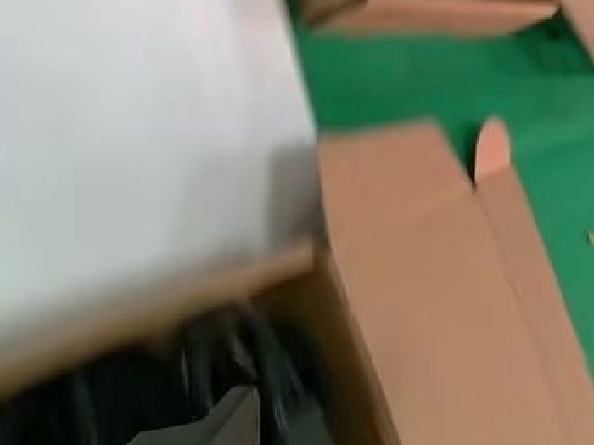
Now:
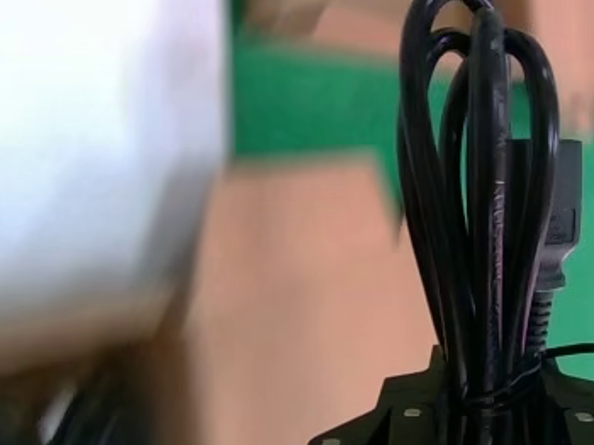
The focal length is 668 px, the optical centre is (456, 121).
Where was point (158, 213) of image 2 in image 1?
[273, 193]
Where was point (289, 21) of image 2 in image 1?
[342, 9]
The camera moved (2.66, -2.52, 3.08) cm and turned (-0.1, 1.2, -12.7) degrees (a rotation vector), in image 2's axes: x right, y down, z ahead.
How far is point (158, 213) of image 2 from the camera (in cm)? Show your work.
Same point in image 1: (273, 193)
Lens distortion: small
Corrected for the turn = (273, 193) rotated by (0.1, -1.2, 12.7) degrees = (247, 148)
Disparity in x = 247 - 158 = 89 px
Pixels from centre = 247 - 456 = -209 px
Depth = (focal length * move right - pixels from centre * move ahead) / disparity = (668 * 2.66 - (-209) * 3.08) / 89 = (1776.88 - (-643.72)) / 89 = 2420.6 / 89 = 27.2 cm
